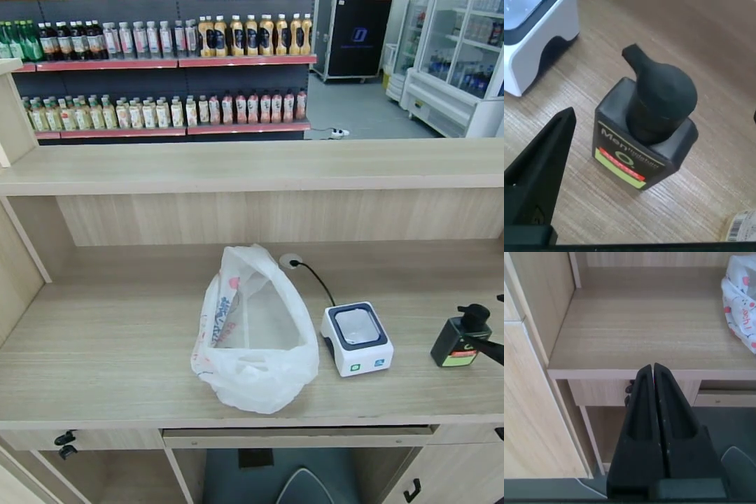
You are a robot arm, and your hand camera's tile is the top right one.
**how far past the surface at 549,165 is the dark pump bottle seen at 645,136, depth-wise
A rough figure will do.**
About 5 centimetres.

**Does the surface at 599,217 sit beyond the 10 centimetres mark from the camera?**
Yep.

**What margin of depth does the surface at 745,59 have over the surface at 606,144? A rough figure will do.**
About 13 centimetres.

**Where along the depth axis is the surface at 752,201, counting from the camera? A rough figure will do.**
About 23 centimetres.

